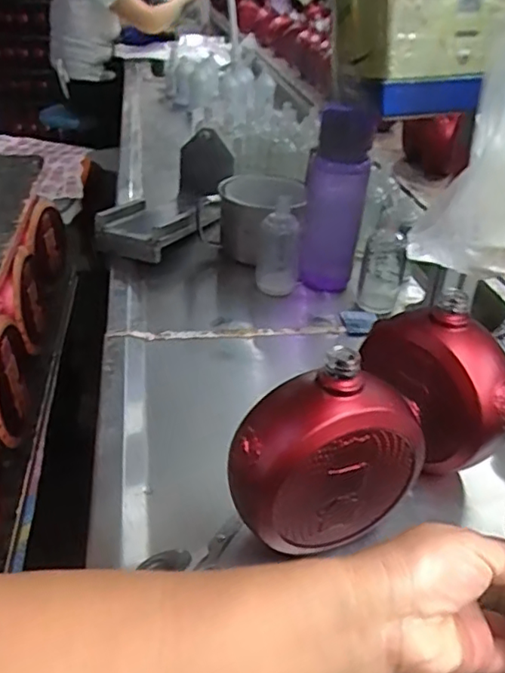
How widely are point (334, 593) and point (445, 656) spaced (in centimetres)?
6.2

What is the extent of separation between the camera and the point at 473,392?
1.569ft

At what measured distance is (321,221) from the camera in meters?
0.75

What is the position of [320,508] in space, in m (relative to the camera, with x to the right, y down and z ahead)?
(0.047, 0.118, 0.403)

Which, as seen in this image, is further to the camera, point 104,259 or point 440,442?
point 104,259

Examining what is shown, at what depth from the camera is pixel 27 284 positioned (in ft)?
2.23

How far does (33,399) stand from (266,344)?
0.26 m

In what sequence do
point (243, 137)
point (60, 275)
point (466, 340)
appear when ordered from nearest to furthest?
point (466, 340), point (60, 275), point (243, 137)

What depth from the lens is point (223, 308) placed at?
734 mm

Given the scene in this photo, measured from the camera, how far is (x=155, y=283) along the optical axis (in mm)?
795

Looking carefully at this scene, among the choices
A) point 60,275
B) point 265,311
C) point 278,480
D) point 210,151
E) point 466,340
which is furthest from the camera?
point 210,151

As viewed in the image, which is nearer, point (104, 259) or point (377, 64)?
point (377, 64)

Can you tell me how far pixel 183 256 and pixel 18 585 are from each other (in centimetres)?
63.8

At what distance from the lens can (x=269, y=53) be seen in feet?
7.71

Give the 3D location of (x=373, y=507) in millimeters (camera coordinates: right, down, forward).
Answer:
(87, 123, 419)

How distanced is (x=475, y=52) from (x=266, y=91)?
111.9cm

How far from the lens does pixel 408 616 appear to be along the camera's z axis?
0.27m

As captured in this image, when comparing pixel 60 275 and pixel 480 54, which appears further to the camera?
pixel 60 275

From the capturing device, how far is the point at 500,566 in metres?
0.30

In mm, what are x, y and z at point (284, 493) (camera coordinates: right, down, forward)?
(21, 103, 382)

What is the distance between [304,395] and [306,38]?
193.0cm

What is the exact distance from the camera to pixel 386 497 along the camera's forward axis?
419mm

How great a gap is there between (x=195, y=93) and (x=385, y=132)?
0.55 m
